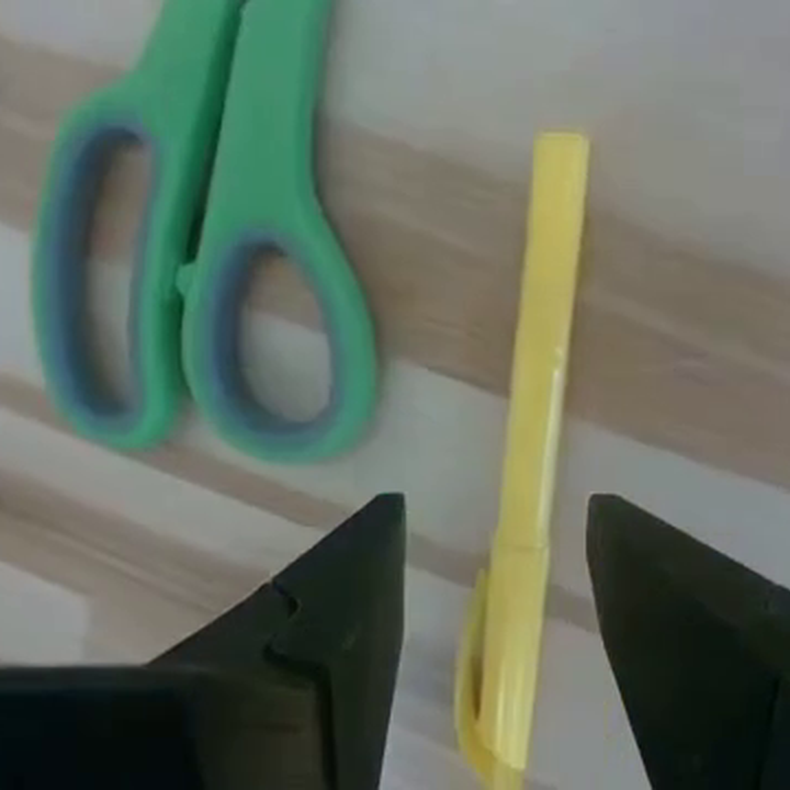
Input: left or right for the scissors at pixel column 200, row 262
Tell me briefly.
Output: Left!
Input: The gripper should point straight at the yellow pen at pixel column 536, row 396. How far must it move in each in-plane direction? Give it in millimetres. A rough figure will do. Reply in plain English.
Output: 9 mm to the right and 10 mm up, then it's aligned.
Input: How far does the hand need to go straight ahead to be even with the scissors at pixel column 200, row 262? Give it in millimetres. A rough figure will do. Tell me briefly.
Output: 40 mm from the fingertips.
